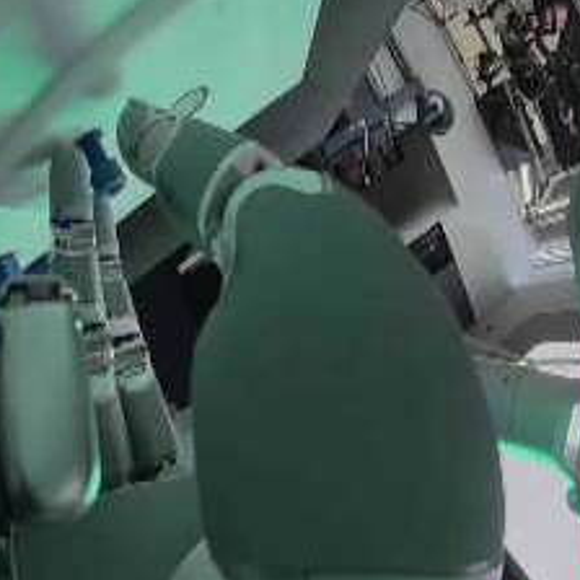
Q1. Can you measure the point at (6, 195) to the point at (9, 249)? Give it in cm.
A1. 5

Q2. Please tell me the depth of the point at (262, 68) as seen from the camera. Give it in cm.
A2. 18

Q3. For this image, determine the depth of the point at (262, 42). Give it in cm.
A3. 16

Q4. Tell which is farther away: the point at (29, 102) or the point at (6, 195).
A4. point at (6, 195)

